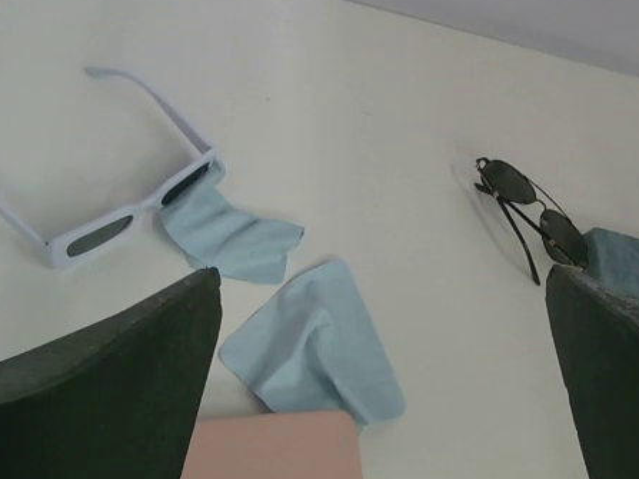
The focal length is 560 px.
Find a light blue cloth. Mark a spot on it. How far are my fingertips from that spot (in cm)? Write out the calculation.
Where the fingertips would meet: pixel (379, 274), depth ≈ 14.9 cm
Light blue cloth: pixel (309, 351), depth ≈ 42.0 cm
Ahead = object depth − fingertip depth = 42.0 − 14.9 = 27.1 cm
Right of the fingertips ≈ -5.6 cm
Down from the fingertips ≈ 9.0 cm
Straight-line distance = √(ahead² + right² + down²) = √(27.1² + (-5.6)² + 9.0²) = 29.1 cm
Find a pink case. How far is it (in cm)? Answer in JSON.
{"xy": [265, 472], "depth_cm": 35.1}
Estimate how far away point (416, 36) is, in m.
0.69
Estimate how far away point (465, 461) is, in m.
0.43
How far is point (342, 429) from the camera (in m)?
0.38
